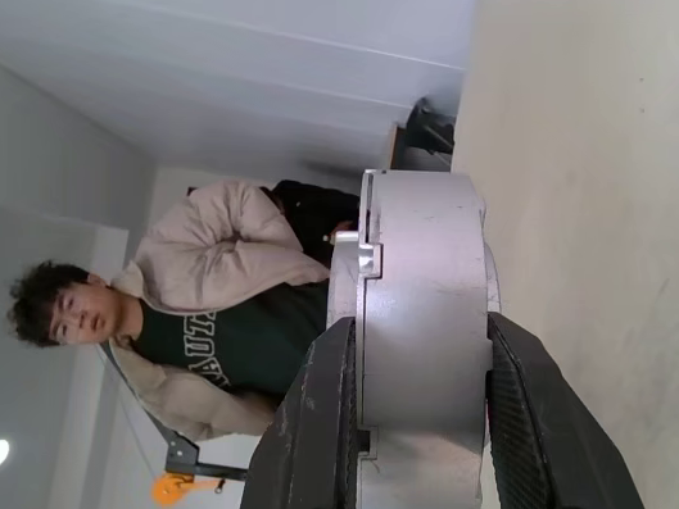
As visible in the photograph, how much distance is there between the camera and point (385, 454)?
0.095 m

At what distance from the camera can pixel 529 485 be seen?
69 millimetres

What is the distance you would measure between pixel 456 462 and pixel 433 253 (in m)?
0.040

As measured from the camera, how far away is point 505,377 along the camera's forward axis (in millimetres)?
81

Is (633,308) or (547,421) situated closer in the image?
(547,421)

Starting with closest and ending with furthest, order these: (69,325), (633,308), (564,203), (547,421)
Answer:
(547,421)
(633,308)
(564,203)
(69,325)

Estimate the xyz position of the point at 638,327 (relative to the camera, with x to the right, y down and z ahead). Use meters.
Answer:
(0.143, 0.035, 0.234)

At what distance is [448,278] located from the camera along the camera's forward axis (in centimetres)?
9.3

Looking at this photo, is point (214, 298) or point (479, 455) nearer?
point (479, 455)

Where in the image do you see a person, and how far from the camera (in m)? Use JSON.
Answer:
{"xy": [202, 296], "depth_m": 1.212}

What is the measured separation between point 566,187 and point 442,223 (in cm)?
26.6

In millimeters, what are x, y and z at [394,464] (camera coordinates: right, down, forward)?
(11, 40, 96)

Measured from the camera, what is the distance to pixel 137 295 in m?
1.224

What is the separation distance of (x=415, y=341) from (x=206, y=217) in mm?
1262

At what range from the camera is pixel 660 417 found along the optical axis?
0.689ft

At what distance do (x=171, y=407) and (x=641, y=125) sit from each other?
1295 mm

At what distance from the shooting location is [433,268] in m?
0.094

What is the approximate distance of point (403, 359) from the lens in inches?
3.60
